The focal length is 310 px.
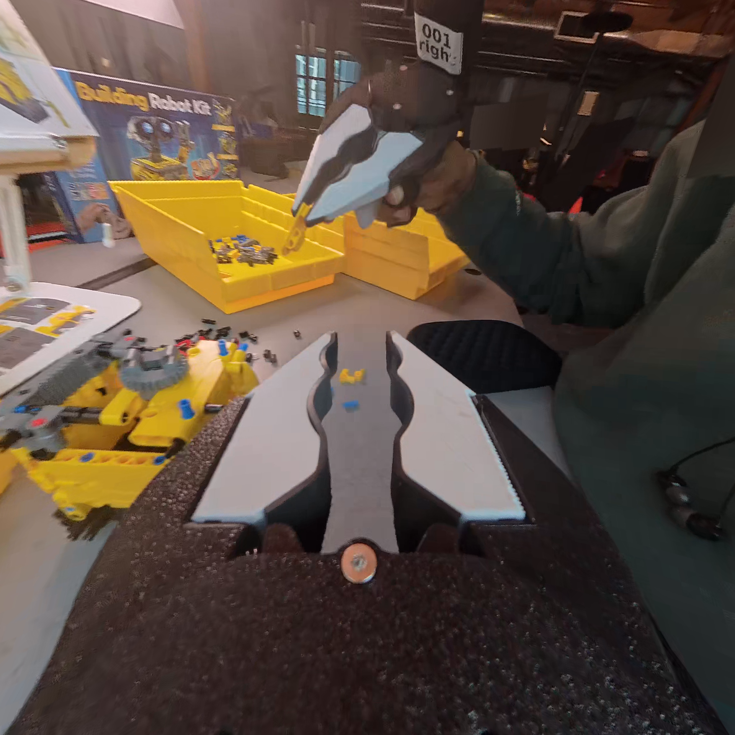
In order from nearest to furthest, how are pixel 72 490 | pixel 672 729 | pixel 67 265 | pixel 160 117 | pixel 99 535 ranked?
pixel 672 729, pixel 72 490, pixel 99 535, pixel 67 265, pixel 160 117

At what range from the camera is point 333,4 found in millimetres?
3801

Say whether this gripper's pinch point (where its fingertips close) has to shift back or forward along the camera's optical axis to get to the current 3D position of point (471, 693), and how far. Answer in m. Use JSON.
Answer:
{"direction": "back", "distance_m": 0.113}

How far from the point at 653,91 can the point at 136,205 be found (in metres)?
6.793

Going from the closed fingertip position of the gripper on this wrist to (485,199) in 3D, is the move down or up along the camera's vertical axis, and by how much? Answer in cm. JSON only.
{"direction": "up", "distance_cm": 15.1}

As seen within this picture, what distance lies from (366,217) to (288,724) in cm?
27.8

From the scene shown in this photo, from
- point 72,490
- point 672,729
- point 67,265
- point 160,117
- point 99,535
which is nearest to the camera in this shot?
point 672,729

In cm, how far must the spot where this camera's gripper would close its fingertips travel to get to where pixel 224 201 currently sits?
57.7

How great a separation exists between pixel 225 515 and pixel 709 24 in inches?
280.53

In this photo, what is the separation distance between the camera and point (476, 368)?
33.2cm

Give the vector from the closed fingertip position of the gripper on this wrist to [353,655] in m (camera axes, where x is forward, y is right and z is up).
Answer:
(-0.110, -0.002, -0.054)

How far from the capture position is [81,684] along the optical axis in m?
0.042

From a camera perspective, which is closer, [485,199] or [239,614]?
[239,614]

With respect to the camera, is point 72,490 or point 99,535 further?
point 99,535

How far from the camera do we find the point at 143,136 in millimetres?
513

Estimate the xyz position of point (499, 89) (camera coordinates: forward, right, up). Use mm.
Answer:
(4776, 2049, 4308)

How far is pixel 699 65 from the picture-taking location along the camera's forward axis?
4.025 metres

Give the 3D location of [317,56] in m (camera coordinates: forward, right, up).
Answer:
(3.901, -0.627, 3.930)

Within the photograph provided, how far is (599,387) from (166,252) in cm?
53.5

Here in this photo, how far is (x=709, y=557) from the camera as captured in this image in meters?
0.157

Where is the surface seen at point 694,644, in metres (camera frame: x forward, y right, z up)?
(0.152, 0.161, -0.136)

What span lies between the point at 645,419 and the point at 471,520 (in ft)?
0.722

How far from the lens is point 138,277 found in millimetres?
447

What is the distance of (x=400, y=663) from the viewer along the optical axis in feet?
0.136

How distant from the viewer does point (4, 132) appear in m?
0.253

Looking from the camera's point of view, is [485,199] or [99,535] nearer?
[99,535]

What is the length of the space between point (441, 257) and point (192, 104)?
1.721ft
